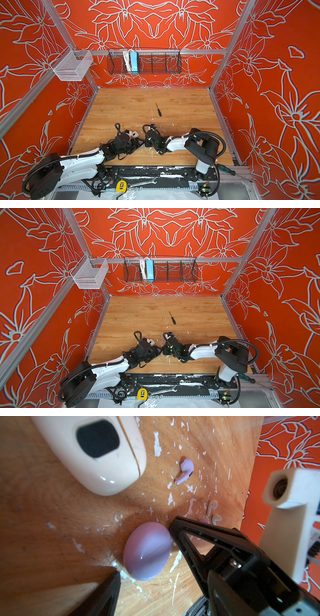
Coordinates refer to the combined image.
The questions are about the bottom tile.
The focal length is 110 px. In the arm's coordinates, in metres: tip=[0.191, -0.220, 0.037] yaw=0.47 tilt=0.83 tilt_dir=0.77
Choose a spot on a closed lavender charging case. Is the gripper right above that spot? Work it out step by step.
Closed lavender charging case: at (147, 551)
Where the gripper would land: (154, 571)
Offset right in the picture ≈ -0.007 m
Offset up in the picture ≈ 0.022 m
Picture right, in the arm's axes = (cos(yaw), sin(yaw)) = (cos(0.47), sin(0.47)) = (0.892, 0.453)
Picture up, in the arm's axes = (-sin(yaw), cos(yaw)) = (-0.453, 0.892)
Move = offset right × picture right + offset up × picture up = -0.007 × (0.892, 0.453) + 0.022 × (-0.453, 0.892) = (-0.016, 0.016) m
Goal = tip + move = (0.191, -0.220) + (-0.016, 0.016) = (0.175, -0.204) m
Distance to move = √((-0.016)² + 0.016²) = 0.023 m
Lined up (within 0.02 m)? 0.023 ≥ 0.02, so no
